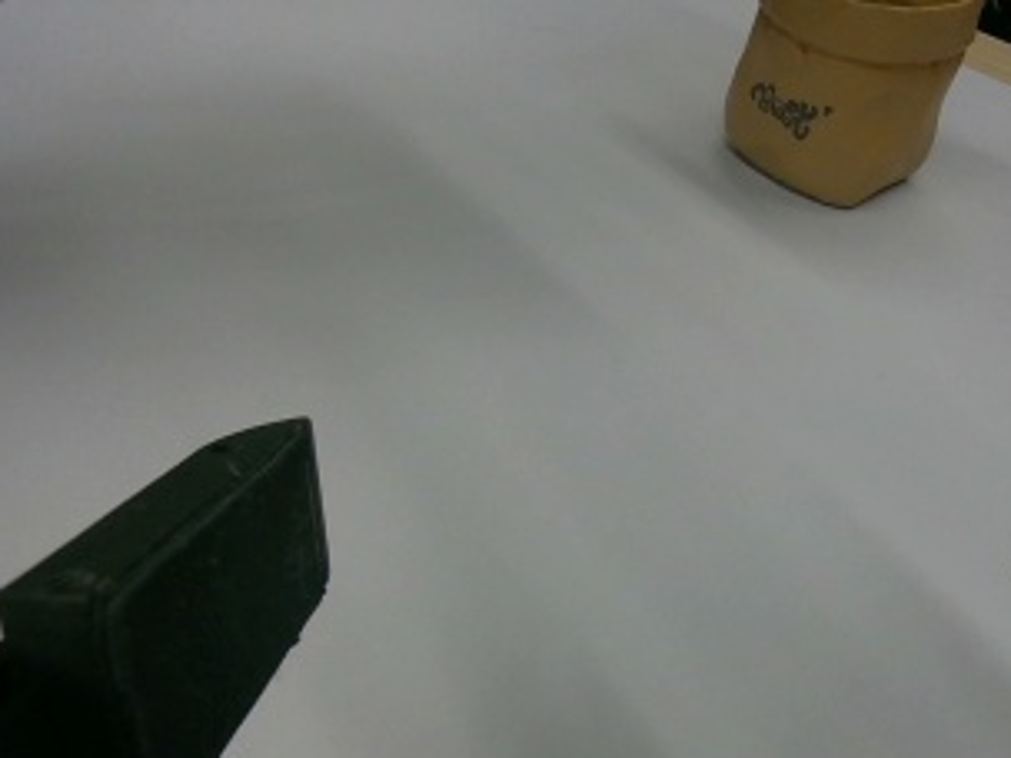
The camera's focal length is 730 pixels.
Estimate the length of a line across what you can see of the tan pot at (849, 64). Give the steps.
Physical size ≈ 7.5 cm
Opposite edges: (750, 45), (936, 115)
Size in pixels = √((936 − 750)² + (115 − 45)²) = 199 px
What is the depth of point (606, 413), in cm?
21.3
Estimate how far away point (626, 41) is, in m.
0.396
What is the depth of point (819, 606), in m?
0.173
